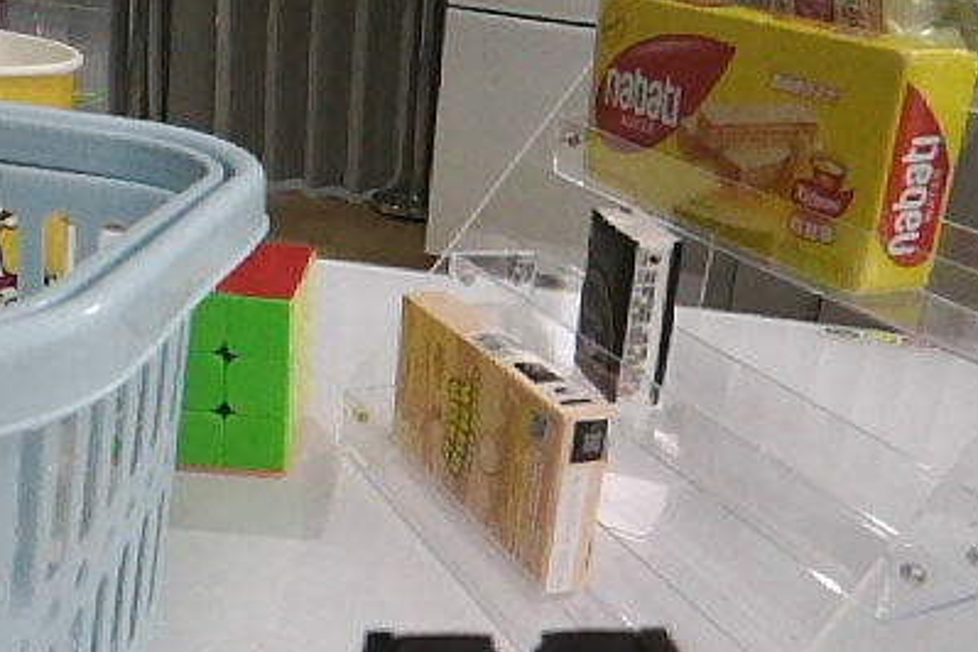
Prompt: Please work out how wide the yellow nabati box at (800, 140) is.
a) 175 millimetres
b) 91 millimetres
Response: b) 91 millimetres

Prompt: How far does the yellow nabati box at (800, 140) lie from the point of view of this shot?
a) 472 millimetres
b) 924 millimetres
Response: a) 472 millimetres

